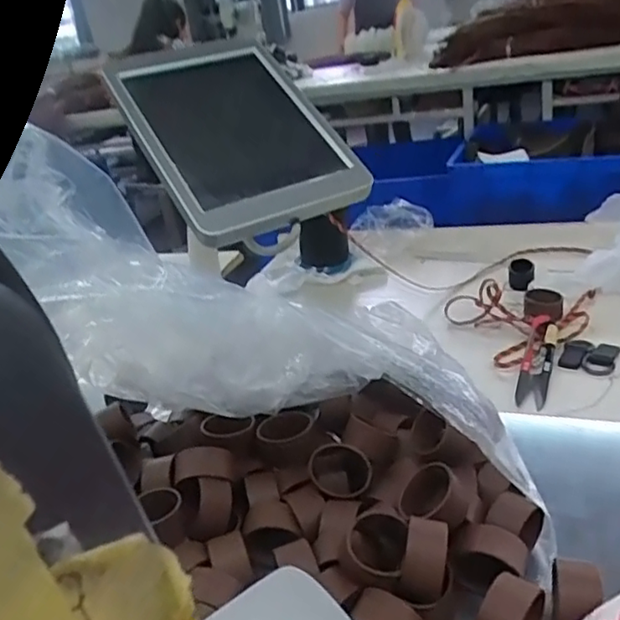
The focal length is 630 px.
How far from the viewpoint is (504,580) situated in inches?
11.25

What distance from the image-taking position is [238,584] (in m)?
0.302

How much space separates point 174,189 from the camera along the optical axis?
17.51 inches

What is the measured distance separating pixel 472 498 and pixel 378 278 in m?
0.374

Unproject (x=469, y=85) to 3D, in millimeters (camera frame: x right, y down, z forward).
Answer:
(623, -874, 2442)

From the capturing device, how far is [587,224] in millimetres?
656

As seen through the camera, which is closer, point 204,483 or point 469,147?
point 204,483

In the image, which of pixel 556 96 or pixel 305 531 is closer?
pixel 305 531

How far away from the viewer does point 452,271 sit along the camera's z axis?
0.704m

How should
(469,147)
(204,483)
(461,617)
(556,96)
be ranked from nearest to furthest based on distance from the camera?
(461,617) → (204,483) → (469,147) → (556,96)

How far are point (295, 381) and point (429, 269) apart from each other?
393 millimetres

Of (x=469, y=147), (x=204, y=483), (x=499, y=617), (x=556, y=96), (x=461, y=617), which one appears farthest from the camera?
(x=556, y=96)

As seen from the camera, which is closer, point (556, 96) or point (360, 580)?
point (360, 580)

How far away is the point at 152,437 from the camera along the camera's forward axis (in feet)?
1.348

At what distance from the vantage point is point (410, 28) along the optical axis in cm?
251.4

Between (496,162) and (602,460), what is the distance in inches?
71.19

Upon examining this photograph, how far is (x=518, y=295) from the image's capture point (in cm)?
58.9

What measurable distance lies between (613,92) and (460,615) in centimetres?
234.2

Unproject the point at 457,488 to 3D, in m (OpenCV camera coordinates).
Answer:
(0.076, 0.091, 0.321)

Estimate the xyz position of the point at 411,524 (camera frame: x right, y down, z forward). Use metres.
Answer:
(0.048, 0.101, 0.297)

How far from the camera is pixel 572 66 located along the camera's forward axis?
7.456ft

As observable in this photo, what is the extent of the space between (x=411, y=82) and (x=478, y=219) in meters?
0.664

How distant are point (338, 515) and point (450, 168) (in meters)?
1.888
